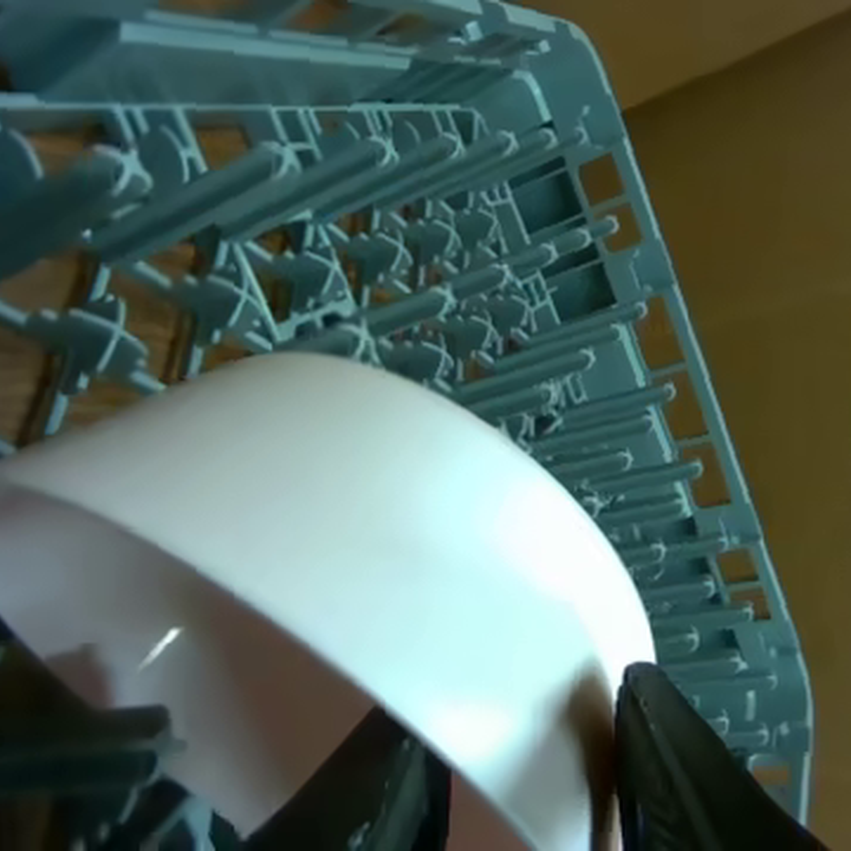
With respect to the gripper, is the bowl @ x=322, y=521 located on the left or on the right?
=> Left
